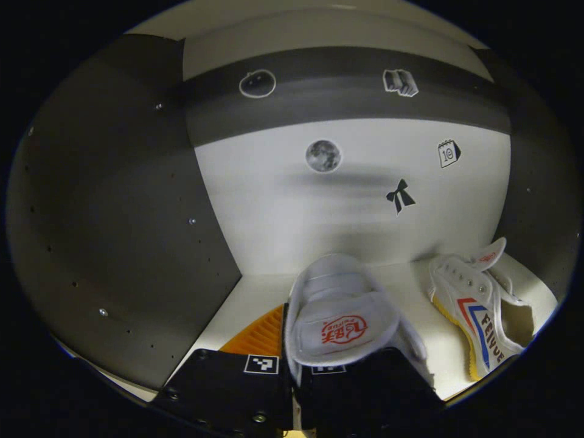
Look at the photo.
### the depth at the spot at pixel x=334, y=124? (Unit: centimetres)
18.0cm

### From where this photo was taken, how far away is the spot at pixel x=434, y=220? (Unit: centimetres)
22.5cm

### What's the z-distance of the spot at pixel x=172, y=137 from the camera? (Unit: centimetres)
17.1cm

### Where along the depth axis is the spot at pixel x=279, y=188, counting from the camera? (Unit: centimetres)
22.5cm

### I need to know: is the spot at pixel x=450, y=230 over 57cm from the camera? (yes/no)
No

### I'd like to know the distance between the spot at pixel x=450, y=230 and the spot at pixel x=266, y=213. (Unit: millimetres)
281mm

